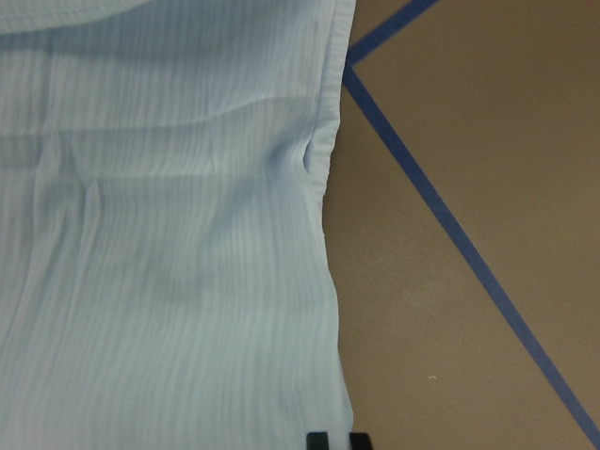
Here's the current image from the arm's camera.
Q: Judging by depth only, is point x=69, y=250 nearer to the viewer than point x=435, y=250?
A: yes
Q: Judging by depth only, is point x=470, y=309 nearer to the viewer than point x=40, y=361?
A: no
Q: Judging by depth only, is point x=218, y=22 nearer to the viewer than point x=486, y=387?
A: yes
